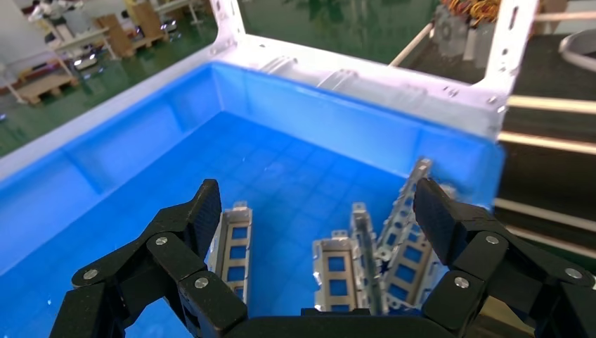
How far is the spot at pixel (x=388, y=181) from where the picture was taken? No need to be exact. 33 cm
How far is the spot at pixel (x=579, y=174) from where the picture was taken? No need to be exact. 121 cm
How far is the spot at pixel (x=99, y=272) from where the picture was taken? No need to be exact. 9 cm
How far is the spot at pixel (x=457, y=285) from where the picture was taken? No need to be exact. 8 cm
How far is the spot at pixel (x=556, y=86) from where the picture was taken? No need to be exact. 101 cm
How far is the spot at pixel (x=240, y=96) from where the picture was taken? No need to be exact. 41 cm
